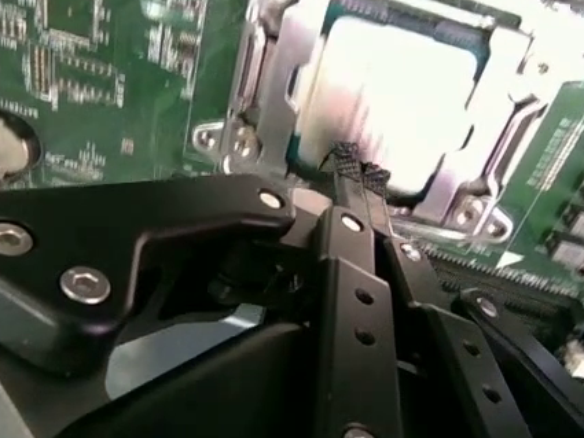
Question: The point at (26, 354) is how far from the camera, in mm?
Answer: about 69 mm

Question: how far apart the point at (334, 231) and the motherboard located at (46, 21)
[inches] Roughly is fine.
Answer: about 4 in

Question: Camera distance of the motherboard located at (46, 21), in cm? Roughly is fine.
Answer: about 16 cm

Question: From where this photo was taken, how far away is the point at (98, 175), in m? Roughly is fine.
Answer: about 0.19 m

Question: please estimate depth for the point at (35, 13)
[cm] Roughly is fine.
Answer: about 16 cm

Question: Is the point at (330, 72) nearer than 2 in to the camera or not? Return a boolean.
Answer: false

